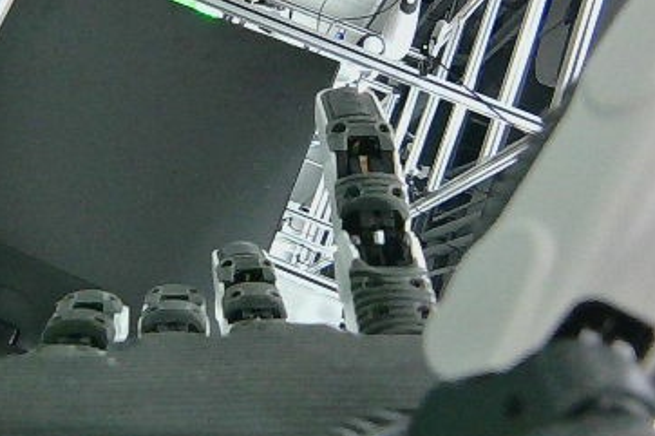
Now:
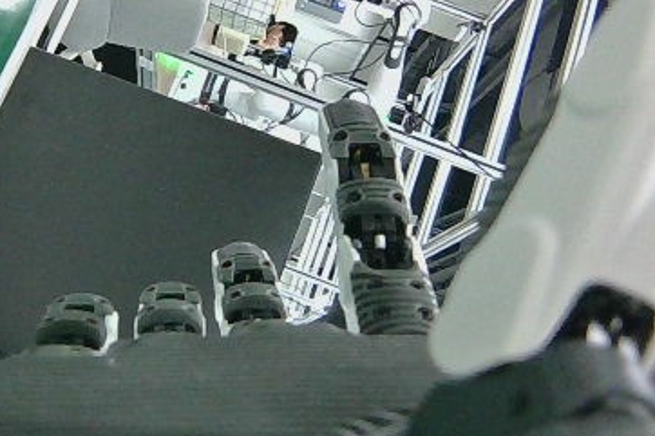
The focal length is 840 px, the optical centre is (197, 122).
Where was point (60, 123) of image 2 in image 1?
[81, 31]
